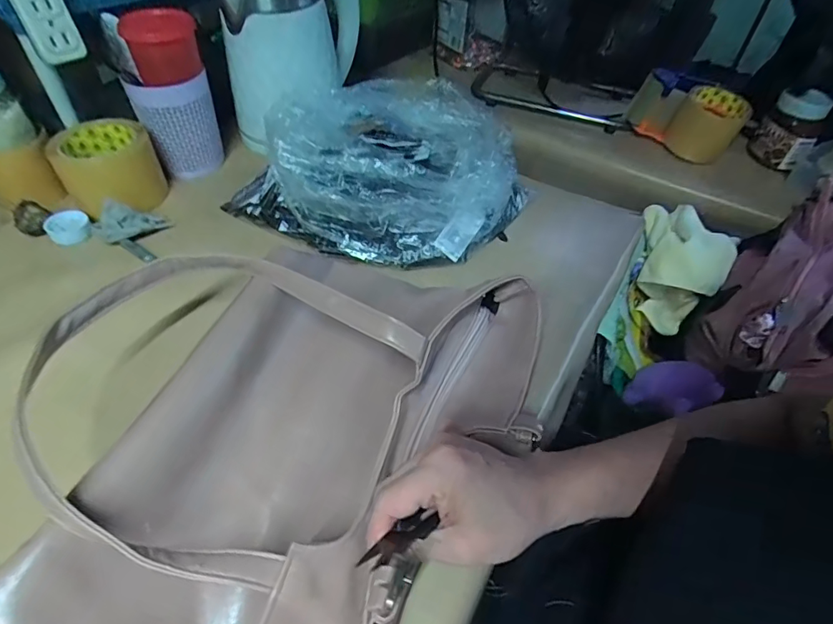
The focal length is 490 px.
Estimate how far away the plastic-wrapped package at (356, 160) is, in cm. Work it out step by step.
Edges: (223, 204), (526, 204)
True size ≈ 33.8 cm
Apparent size = 526 − 223 = 303 px
Depth = focal length × true size ÷ apparent size = 490 × 33.8 ÷ 303 = 54.7 cm
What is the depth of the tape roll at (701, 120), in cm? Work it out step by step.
Edges: (728, 90), (681, 159)
True size ≈ 12.8 cm
Apparent size = √((728 − 681)² + (159 − 90)²) = 83 px
Depth = focal length × true size ÷ apparent size = 490 × 12.8 ÷ 83 = 75.6 cm
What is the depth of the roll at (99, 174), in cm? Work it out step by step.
Edges: (102, 118), (141, 211)
True size ≈ 11.6 cm
Apparent size = √((141 − 102)² + (211 − 118)²) = 101 px
Depth = focal length × true size ÷ apparent size = 490 × 11.6 ÷ 101 = 56.3 cm
